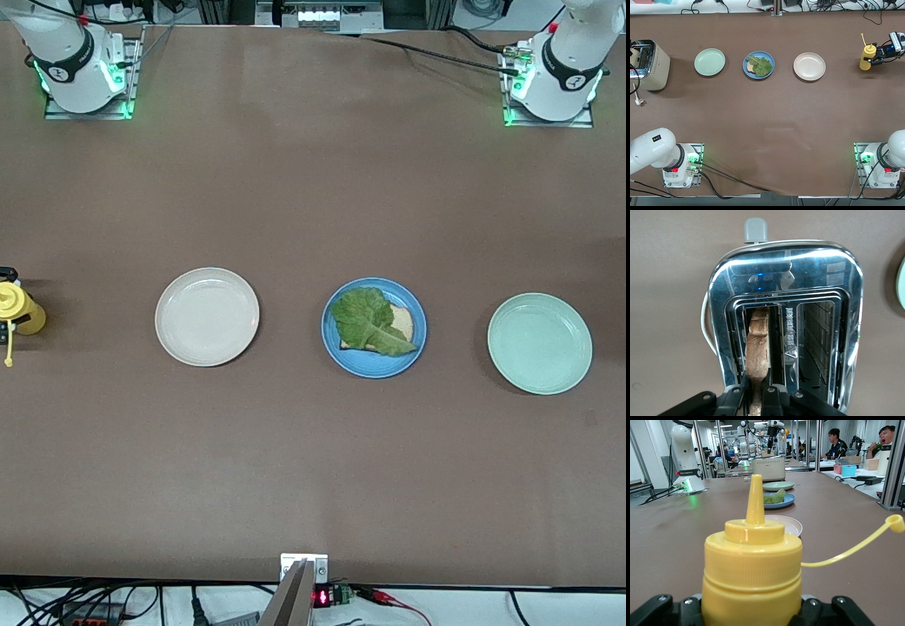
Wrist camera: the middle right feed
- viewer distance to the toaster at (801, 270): 14.6 cm.
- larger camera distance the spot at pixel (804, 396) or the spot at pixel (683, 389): The spot at pixel (683, 389).
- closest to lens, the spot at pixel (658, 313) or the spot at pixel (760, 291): The spot at pixel (760, 291).
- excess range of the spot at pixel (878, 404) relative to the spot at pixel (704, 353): 8.8 cm.
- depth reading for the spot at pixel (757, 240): 18.5 cm.
